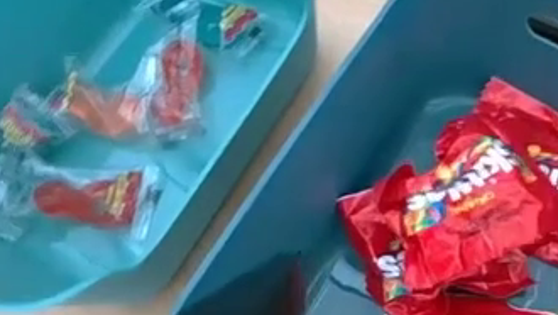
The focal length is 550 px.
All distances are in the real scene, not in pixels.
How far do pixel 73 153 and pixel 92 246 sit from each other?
55 mm

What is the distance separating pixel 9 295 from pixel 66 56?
15.1 cm

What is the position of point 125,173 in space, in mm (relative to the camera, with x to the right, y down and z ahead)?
(-76, 9, 300)

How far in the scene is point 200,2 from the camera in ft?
1.058

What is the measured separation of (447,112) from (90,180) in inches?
7.33

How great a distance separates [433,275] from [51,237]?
194mm

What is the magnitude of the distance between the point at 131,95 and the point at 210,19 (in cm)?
6.0

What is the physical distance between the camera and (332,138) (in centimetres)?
22.1

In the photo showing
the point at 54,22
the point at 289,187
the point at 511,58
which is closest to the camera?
the point at 289,187

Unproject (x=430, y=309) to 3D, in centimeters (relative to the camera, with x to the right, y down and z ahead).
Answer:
(6.2, 6.3, 21.7)

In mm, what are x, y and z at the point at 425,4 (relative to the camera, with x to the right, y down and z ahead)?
(62, -65, 226)

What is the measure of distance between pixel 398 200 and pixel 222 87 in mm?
122

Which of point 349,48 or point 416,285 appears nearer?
point 416,285

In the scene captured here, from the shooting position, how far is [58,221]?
301 millimetres

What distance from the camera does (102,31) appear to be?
1.092ft

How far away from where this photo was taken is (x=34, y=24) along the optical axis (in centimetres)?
30.4

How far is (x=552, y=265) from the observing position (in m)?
0.225

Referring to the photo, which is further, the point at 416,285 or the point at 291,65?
the point at 291,65

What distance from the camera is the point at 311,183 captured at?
0.223 metres

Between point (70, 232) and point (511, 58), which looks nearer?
point (511, 58)

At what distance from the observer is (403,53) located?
0.775 feet

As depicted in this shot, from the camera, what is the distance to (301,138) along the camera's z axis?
20.2cm

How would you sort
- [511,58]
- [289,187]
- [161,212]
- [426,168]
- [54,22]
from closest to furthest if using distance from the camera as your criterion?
[289,187]
[511,58]
[426,168]
[161,212]
[54,22]
